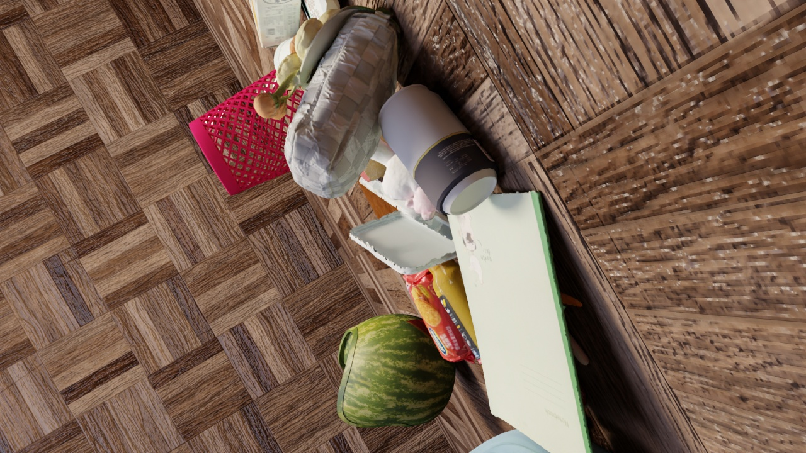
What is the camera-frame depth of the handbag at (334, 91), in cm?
56.4
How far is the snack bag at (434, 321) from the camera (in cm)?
85.7
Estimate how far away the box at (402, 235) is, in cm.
73.2
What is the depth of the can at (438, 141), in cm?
51.9
